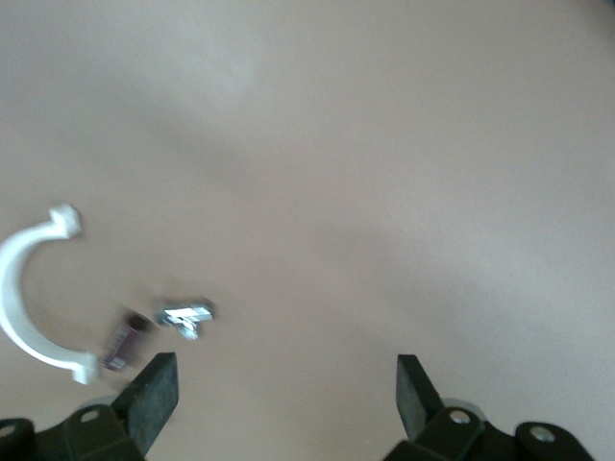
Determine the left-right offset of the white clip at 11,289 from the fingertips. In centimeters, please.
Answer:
The lateral move that lines the hand up with the white clip at 11,289 is 32.8 cm left.
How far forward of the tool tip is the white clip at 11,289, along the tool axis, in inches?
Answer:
The fingertips would come level with the white clip at 11,289 after a forward move of 9.8 in.
